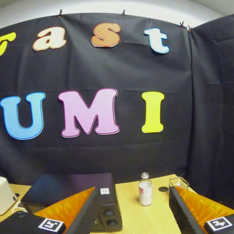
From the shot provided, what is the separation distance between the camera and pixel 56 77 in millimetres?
829

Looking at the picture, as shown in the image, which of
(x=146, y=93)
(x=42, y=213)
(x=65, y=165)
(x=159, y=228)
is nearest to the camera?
(x=42, y=213)

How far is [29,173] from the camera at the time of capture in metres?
0.77

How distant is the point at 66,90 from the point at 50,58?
0.29 metres

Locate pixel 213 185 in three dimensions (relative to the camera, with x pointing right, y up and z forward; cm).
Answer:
(72.9, -60.0, 84.7)

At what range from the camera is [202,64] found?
974 mm

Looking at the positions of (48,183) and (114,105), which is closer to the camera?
(48,183)

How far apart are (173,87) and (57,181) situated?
0.98 m

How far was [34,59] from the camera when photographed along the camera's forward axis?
2.592 ft

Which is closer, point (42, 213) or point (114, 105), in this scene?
point (42, 213)

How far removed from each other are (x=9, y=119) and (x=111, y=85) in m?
0.70

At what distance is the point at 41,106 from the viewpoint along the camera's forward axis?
807mm

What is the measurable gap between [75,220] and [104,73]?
0.91 metres

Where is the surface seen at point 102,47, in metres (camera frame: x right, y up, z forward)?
(-0.107, 0.541, 0.900)

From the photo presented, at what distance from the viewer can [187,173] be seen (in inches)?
40.97

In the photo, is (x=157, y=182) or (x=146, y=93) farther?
(x=146, y=93)

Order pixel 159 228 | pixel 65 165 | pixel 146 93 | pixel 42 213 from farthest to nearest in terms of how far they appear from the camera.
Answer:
1. pixel 146 93
2. pixel 65 165
3. pixel 159 228
4. pixel 42 213

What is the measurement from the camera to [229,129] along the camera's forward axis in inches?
30.47

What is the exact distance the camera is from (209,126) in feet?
3.10

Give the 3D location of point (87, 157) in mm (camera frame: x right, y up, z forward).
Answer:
(-185, -278, 865)

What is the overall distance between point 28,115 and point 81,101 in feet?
1.14

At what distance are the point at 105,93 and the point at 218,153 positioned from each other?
2.993 ft

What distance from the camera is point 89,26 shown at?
0.87m
